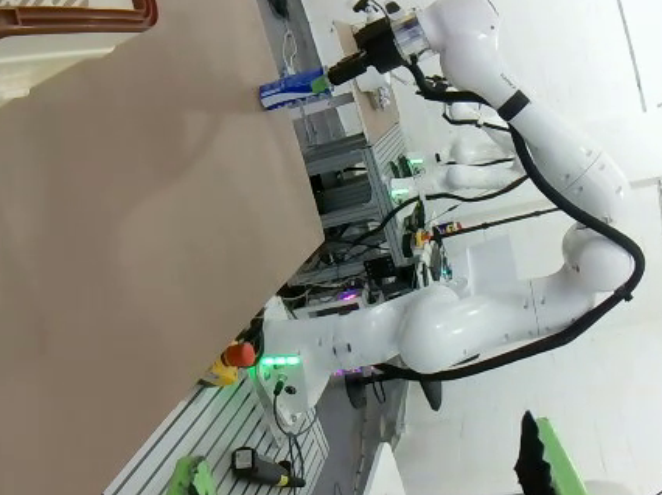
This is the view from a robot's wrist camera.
Who's farther from the camera here, pixel 404,259 or pixel 128,61?
1: pixel 128,61
2: pixel 404,259

2: pixel 404,259

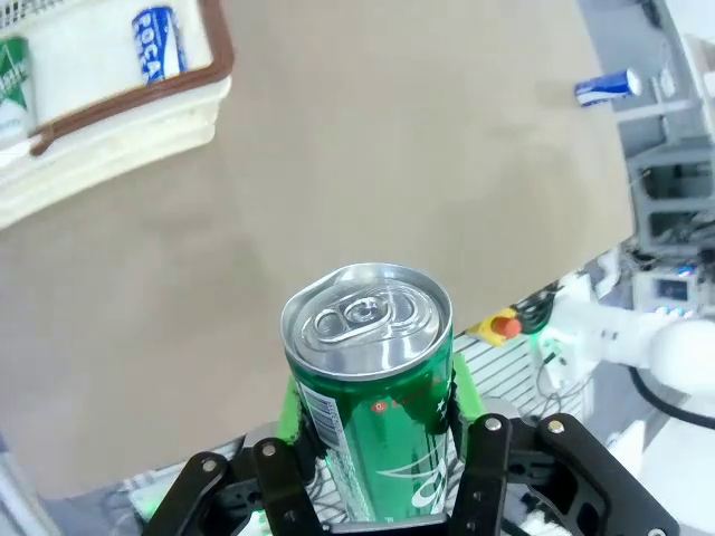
Who's farther from the camera here, pixel 680,476 or the basket at 124,106?
1: pixel 680,476
2: the basket at 124,106

1: pixel 680,476

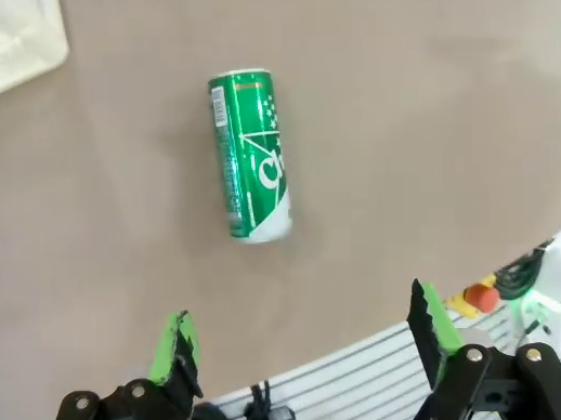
Who's farther from the camera here, pixel 221,313 or the green can at 250,154?
1: pixel 221,313
2: the green can at 250,154

1: pixel 221,313

